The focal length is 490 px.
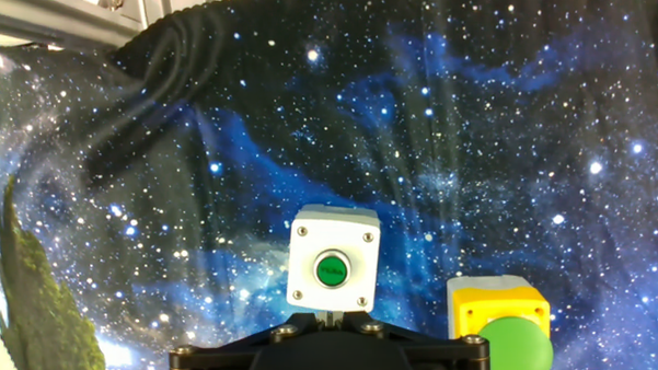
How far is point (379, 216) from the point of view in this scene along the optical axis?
454 mm

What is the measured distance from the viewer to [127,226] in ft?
1.558

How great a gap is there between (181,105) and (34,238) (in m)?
0.198

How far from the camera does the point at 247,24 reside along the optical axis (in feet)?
1.426

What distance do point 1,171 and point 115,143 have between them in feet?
0.393

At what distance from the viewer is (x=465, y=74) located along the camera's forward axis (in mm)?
431

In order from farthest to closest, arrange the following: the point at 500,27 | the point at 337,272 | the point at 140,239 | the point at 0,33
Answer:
the point at 140,239, the point at 500,27, the point at 337,272, the point at 0,33

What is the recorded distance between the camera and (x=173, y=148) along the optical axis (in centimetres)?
45.8

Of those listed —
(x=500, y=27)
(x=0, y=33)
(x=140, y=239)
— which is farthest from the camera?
(x=140, y=239)

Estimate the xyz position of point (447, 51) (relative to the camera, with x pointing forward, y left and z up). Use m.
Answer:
(0.429, -0.102, 0.115)

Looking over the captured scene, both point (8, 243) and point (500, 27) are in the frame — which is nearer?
point (500, 27)

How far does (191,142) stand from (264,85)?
0.282 ft

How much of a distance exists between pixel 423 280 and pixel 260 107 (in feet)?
0.718

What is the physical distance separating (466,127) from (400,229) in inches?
4.28

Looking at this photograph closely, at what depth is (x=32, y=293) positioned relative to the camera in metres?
0.492

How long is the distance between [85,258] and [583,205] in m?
0.466

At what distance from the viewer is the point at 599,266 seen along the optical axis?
446 millimetres

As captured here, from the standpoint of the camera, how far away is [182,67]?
0.430 metres

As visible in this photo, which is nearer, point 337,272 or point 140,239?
point 337,272

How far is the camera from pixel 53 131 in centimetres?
45.9

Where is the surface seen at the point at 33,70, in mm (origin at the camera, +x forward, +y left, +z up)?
(451, 267, 103)

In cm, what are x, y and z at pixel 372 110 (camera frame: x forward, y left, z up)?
(44.1, -3.9, 6.7)

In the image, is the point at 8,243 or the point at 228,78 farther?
the point at 8,243
